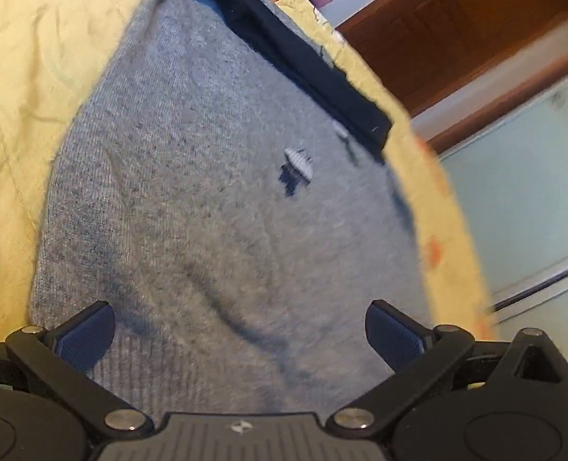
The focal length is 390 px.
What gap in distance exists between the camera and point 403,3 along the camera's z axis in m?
2.146

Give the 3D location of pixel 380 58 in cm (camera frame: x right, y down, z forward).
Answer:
(69.2, -118.1, 246.8)

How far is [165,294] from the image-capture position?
16.6 centimetres

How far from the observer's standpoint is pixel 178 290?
0.173 meters

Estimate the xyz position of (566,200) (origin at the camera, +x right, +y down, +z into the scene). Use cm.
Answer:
(99.2, -8.8, 109.7)

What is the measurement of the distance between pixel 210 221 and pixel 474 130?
5.517 ft

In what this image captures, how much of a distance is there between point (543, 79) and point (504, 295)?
970 mm

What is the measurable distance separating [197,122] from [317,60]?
0.300 metres

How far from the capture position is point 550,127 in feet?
4.182

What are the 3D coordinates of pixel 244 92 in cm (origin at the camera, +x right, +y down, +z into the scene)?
(-3.0, -11.1, 30.0)

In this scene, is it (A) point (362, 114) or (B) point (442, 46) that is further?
(B) point (442, 46)

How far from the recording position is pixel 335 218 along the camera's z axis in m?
0.336

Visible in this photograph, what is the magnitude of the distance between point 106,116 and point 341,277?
205mm

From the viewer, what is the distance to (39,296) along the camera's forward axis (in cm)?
11.8

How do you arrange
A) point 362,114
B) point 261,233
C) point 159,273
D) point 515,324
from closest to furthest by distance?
1. point 159,273
2. point 261,233
3. point 362,114
4. point 515,324

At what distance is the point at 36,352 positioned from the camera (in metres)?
0.075

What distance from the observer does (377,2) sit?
2.167 metres

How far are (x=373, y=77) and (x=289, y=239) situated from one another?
67.8cm

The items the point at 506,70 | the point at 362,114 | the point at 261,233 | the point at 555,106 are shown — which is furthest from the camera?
the point at 506,70

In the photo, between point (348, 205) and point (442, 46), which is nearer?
point (348, 205)

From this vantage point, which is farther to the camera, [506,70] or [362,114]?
[506,70]

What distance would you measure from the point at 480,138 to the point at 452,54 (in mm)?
1229

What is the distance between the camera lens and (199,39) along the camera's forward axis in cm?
28.6
